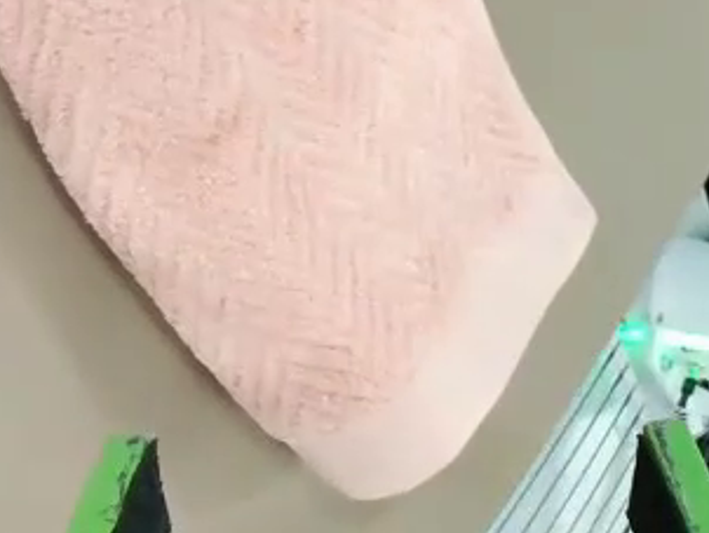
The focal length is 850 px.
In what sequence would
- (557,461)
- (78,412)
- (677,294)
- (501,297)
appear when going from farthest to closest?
(677,294)
(557,461)
(501,297)
(78,412)

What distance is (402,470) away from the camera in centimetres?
30.9

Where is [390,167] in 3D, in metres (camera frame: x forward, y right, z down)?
(0.310, 0.013, -0.036)

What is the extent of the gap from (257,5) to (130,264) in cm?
9.7

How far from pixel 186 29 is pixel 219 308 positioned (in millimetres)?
91

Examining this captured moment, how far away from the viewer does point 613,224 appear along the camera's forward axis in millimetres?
525

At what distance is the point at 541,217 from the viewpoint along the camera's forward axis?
14.34 inches

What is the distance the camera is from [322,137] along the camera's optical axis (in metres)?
0.29

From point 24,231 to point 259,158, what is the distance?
8.4cm

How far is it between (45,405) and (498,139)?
0.21 metres

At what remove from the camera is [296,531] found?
1.172 ft

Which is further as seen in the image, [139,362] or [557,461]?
[557,461]

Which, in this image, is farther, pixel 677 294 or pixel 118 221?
pixel 677 294

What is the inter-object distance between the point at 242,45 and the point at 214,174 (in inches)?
1.76

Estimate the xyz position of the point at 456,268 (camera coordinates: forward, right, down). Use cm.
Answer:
(32.6, 3.9, 0.1)

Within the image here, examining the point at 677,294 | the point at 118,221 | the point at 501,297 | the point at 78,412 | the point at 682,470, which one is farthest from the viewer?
the point at 677,294

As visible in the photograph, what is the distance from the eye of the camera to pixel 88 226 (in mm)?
290

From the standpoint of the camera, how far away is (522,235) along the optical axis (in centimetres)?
35.5

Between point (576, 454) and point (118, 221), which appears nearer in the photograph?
point (118, 221)

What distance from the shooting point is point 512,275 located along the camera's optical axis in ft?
1.15

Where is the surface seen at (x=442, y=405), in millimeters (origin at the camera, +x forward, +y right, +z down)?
(313, 32, 52)

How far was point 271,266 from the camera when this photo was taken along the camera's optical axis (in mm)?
277

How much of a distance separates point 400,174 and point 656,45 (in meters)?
0.35
